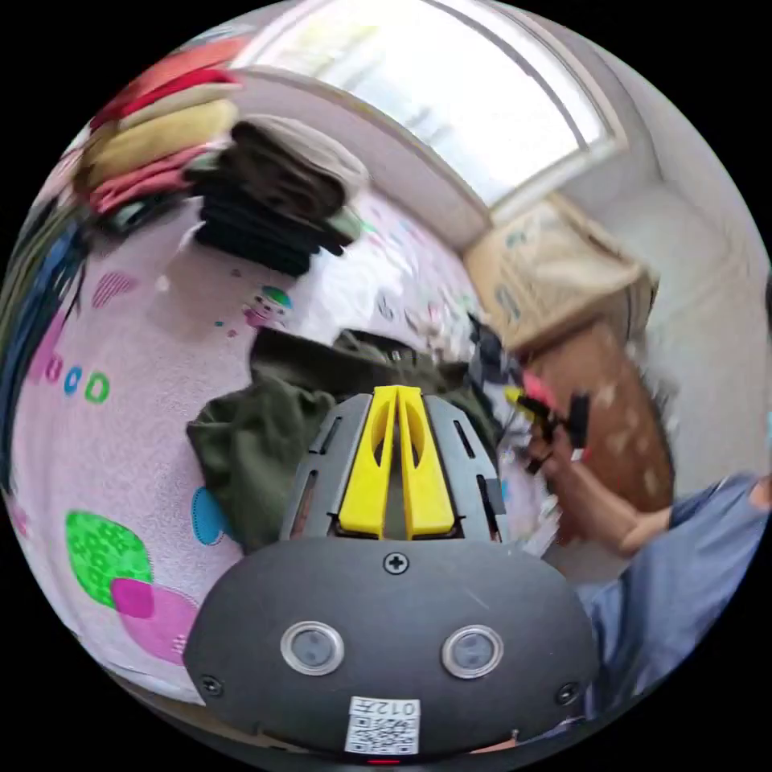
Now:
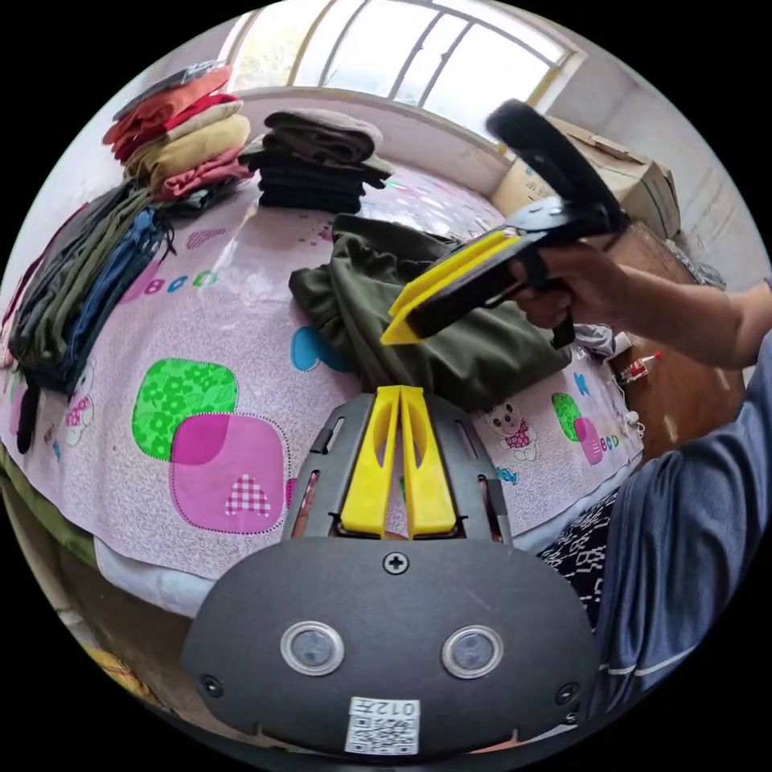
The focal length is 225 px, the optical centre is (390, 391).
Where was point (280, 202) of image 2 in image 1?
[216, 242]
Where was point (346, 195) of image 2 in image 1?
[296, 253]
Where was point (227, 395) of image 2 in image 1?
[141, 563]
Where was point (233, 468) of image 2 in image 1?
[169, 628]
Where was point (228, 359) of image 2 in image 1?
[132, 521]
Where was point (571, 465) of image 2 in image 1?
hidden
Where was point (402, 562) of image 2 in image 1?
on the gripper
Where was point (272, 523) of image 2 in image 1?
hidden
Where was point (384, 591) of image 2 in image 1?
on the gripper
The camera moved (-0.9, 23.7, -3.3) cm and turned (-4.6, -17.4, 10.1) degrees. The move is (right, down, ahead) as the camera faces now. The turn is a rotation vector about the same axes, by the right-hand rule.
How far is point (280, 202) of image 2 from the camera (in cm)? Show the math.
Match in image 1: (216, 242)
Lens distortion: too large to triangulate
Depth by eye ≈ 45.1 cm
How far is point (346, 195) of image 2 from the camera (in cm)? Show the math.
Match in image 1: (296, 253)
Lens distortion: too large to triangulate
Depth by eye ≈ 48.7 cm
